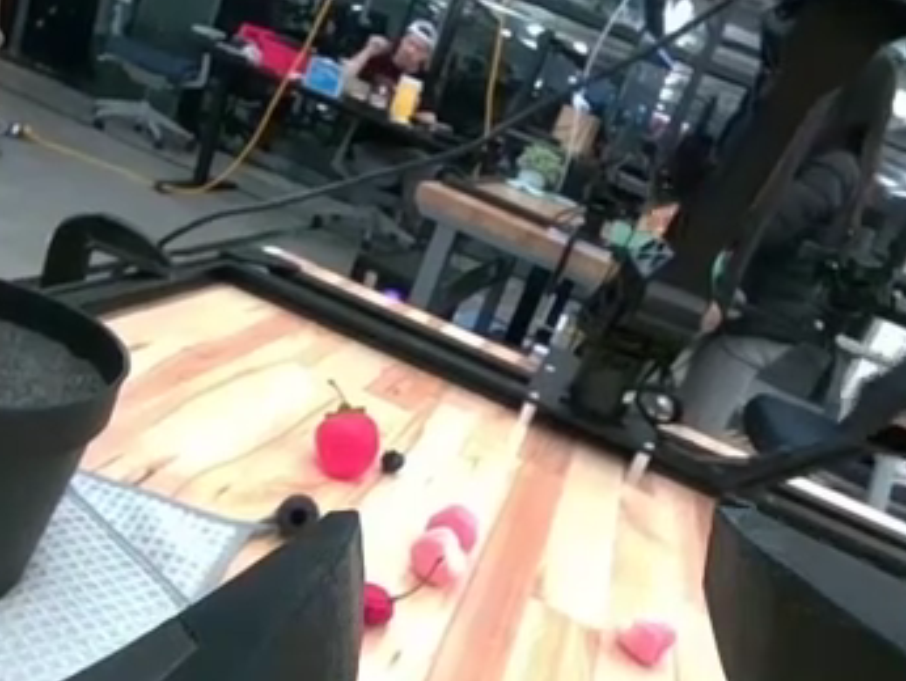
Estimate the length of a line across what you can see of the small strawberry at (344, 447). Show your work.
Real span ≈ 4.6 cm
Edge pixels: (334, 479), (357, 409)
Apparent span = sqrt((357 - 334)^2 + (479 - 409)^2) = 74 px
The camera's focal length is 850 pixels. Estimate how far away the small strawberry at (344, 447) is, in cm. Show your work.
Distance = focal length * real span / apparent span = 850 * 4.6 / 74 = 52.8 cm
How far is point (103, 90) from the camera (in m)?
4.75
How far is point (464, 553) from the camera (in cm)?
48.1
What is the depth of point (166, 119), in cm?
461.8
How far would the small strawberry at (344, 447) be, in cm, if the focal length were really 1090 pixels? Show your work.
Distance = focal length * real span / apparent span = 1090 * 4.6 / 74 = 67.8 cm
